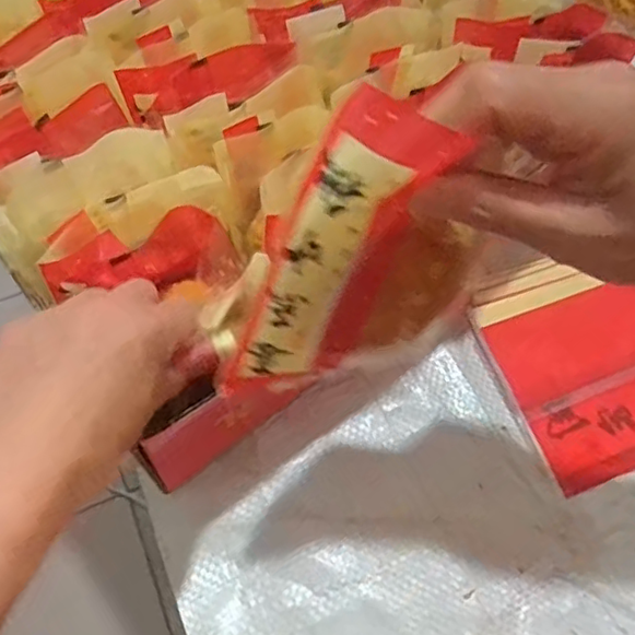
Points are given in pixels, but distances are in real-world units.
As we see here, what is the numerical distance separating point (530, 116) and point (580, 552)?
0.30 m

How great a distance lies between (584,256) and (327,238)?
85 millimetres

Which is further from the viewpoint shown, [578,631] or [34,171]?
[578,631]

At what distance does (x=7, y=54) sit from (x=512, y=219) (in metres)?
0.34

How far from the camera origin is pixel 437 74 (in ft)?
1.38

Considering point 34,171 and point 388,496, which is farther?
point 388,496

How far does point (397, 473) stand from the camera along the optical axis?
1.327ft

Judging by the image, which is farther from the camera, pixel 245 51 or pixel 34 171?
pixel 245 51

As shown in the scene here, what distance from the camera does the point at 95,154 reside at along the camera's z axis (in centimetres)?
34.7

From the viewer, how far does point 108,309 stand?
26.9 cm

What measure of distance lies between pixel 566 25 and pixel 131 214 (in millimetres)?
318

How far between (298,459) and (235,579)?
0.246 feet

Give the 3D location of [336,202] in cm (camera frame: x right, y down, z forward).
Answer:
(0.6, -3.7, 21.1)

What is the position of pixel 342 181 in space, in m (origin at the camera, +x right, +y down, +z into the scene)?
(0.008, -0.043, 0.207)

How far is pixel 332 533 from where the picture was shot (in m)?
0.39

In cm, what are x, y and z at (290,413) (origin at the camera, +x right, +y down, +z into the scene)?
(-1.7, 6.0, 42.2)

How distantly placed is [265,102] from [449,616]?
310 millimetres

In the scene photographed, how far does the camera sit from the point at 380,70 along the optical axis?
396mm

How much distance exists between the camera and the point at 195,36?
416 mm

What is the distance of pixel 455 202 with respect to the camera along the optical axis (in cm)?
21.5

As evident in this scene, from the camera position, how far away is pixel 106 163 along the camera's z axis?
1.153ft
